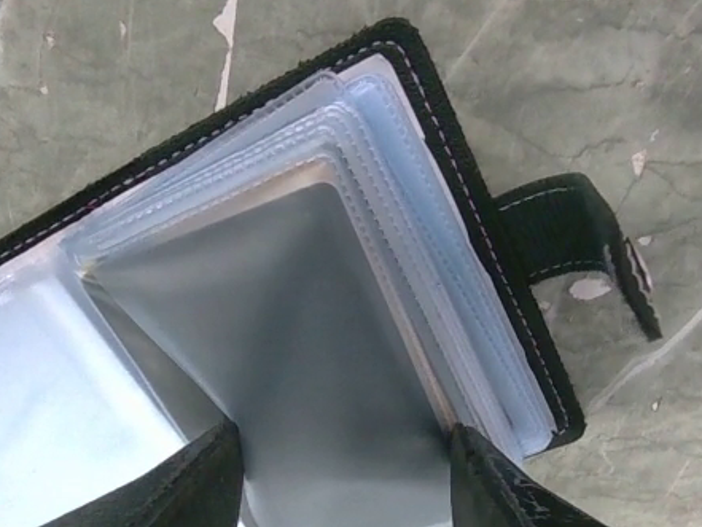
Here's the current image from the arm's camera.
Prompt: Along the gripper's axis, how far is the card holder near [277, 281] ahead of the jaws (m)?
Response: 0.011 m.

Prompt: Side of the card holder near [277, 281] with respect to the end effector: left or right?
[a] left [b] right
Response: a

